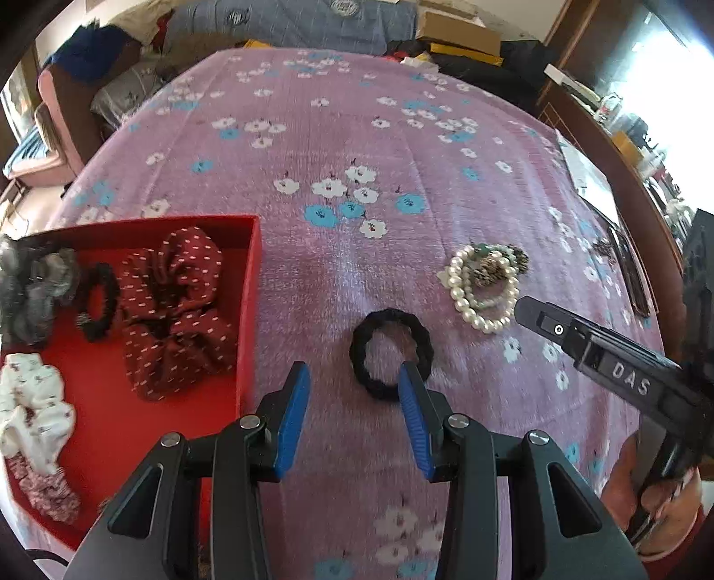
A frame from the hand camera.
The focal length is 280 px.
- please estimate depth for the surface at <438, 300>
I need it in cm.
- Estimated at 18.8 centimeters.
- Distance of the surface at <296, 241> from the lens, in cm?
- The camera is 18.5 centimeters from the surface at <296, 241>.
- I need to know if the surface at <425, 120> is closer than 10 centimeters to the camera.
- No
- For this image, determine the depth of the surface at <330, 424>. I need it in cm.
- Roughly 14.3 centimeters from the viewpoint.
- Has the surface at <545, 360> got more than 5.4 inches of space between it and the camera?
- Yes
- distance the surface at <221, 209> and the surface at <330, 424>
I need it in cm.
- I get 17.1 centimeters.
